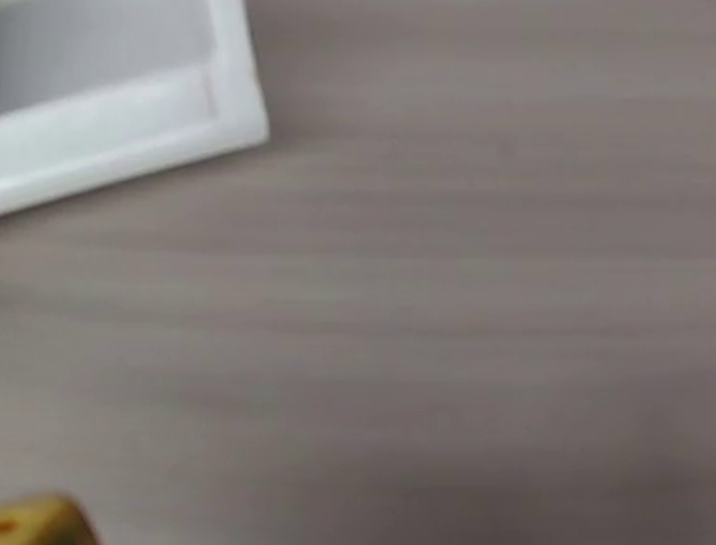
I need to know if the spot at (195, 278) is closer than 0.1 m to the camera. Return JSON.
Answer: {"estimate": false}
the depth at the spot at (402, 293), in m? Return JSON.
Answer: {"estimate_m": 0.234}
